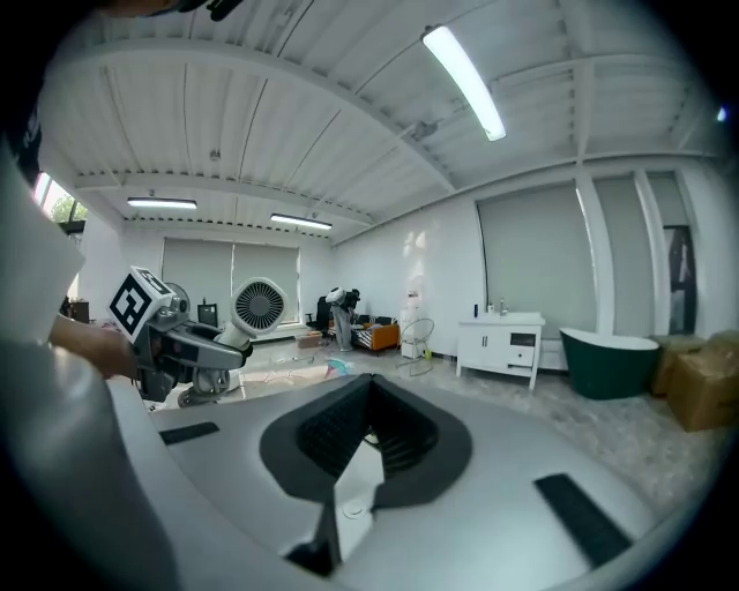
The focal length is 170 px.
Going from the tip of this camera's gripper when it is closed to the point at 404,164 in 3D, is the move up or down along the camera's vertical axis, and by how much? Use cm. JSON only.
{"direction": "up", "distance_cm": 178.6}

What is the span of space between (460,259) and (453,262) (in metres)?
0.123

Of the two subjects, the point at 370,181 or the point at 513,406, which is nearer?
the point at 513,406

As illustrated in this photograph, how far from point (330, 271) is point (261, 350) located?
2.888 meters

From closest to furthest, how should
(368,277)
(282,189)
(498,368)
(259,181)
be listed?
(498,368) → (259,181) → (282,189) → (368,277)

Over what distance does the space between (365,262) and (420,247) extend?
4.965 feet

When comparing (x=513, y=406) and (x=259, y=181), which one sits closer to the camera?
(x=513, y=406)

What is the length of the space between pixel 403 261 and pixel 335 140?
2301 millimetres

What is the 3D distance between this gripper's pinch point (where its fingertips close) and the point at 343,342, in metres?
3.457

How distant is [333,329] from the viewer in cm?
402.3

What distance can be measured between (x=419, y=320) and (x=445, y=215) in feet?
5.991

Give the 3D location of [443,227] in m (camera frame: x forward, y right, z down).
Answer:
(2.700, 1.195, -1.072)

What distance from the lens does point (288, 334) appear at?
13.946 feet

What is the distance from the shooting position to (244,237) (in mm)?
3612

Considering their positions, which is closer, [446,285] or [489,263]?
[489,263]

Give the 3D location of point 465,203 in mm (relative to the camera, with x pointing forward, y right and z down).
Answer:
(2400, 1480, -1401)

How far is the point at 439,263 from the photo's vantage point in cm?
277.0

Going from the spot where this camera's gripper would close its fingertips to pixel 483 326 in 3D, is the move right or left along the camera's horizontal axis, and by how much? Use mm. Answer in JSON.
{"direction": "right", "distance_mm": 1326}

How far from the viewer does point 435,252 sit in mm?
2817

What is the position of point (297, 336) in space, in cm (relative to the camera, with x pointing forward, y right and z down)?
(393.6, -180.0, 106.6)

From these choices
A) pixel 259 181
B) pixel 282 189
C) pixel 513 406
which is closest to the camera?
pixel 513 406

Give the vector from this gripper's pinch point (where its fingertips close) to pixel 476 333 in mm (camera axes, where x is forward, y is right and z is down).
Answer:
(1806, 1269, 444)

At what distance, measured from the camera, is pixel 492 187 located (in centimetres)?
206.9

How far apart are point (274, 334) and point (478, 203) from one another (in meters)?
5.112

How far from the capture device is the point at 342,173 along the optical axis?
7.244 feet

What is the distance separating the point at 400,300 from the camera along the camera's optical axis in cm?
336.6

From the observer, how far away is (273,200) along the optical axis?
233.9 centimetres
